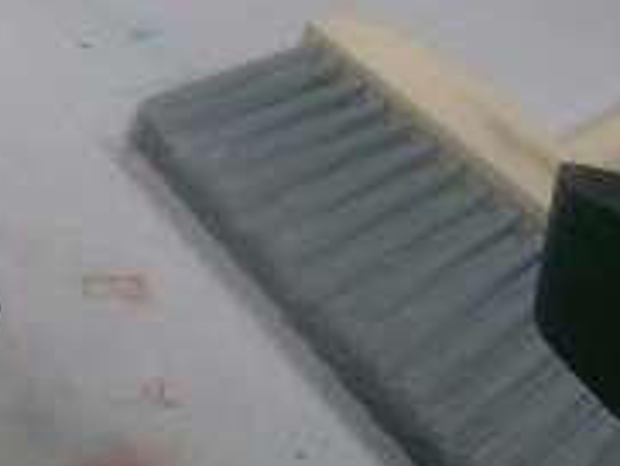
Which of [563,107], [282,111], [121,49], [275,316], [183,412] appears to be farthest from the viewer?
[563,107]

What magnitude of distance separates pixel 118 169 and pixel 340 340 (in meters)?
0.073

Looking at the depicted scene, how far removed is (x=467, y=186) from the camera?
0.668ft

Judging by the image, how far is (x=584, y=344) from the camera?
0.095 m

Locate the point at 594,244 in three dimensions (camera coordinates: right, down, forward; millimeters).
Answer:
(33, 1, 93)

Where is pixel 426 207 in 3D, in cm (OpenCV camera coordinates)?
(2.8, -0.7, 19.3)

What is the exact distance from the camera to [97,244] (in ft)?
0.558

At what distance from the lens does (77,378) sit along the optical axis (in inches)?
5.75

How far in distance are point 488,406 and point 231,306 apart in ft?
0.189

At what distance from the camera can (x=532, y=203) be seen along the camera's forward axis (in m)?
0.197

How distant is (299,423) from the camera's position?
15.7 cm

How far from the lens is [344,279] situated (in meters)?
0.169

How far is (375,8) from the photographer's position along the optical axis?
0.975 feet

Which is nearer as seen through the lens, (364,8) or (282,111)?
(282,111)

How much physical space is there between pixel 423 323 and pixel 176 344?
0.175ft

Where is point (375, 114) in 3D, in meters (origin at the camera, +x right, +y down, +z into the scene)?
(0.018, -0.034, 0.213)

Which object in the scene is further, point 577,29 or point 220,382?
point 577,29

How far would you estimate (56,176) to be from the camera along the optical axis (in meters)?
0.181

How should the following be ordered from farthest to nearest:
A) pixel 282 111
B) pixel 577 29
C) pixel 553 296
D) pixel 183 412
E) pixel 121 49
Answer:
pixel 577 29, pixel 121 49, pixel 282 111, pixel 183 412, pixel 553 296

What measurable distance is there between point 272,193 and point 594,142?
0.370 feet

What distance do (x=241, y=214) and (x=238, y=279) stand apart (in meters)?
0.016

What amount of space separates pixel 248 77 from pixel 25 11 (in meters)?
0.080

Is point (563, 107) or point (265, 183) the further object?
point (563, 107)
